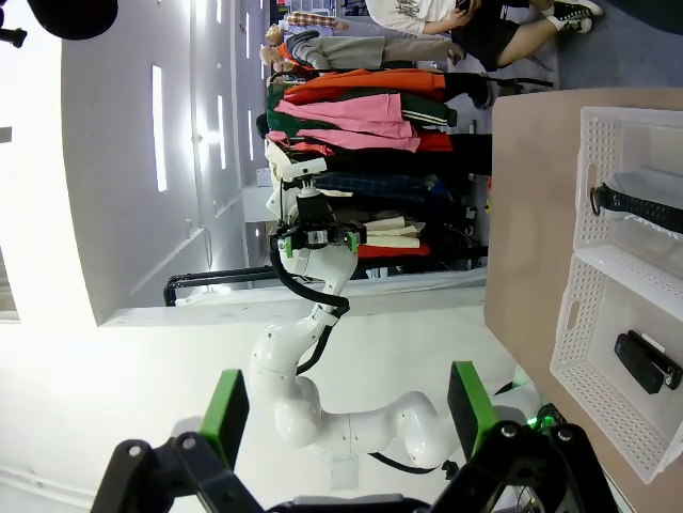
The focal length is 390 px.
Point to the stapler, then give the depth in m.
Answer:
(647,361), 0.383 m

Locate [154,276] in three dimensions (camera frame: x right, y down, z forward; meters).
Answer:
(-1.439, 0.103, 2.710)

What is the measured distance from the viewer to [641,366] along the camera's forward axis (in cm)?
38.7

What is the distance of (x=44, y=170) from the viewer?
5.137 ft

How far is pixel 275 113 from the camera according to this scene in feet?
6.012

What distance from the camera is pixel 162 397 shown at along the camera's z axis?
6.387ft

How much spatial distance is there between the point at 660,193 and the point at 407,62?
3143 millimetres

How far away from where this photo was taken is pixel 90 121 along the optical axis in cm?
181.2

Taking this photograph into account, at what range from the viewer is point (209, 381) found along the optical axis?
6.380 feet

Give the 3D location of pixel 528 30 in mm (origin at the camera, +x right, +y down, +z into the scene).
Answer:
(815, -1020, 1349)

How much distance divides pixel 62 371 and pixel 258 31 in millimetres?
6514

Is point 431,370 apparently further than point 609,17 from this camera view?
Yes

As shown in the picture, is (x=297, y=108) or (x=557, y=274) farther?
(x=297, y=108)

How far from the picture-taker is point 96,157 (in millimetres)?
1919

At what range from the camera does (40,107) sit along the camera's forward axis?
1468mm

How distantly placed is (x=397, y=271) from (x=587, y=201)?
215.7 centimetres

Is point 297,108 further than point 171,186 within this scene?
No

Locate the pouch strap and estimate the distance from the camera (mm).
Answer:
[640, 208], 336 mm

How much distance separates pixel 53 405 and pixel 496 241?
2665mm
